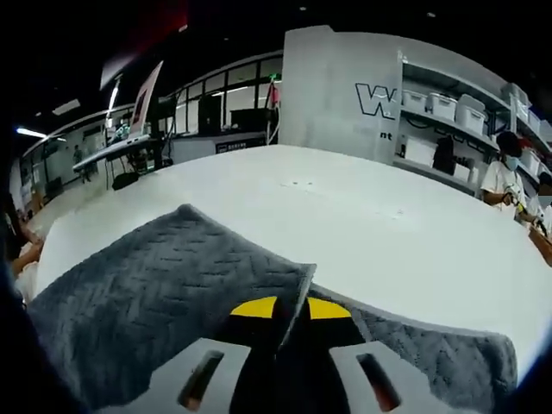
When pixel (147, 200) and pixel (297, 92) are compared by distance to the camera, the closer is pixel (147, 200).
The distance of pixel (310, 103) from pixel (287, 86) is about forty-seven centimetres.
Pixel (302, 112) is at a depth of two hundred thirty-one centimetres.
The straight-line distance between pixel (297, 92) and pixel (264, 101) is one hundred thirty-two centimetres.
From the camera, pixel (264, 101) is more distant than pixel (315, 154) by two hundred forty-four centimetres.
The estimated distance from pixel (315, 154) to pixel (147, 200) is sixty-seven centimetres.
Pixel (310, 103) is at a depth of two hundred twenty-two centimetres.
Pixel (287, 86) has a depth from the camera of two hundred twenty-two centimetres.
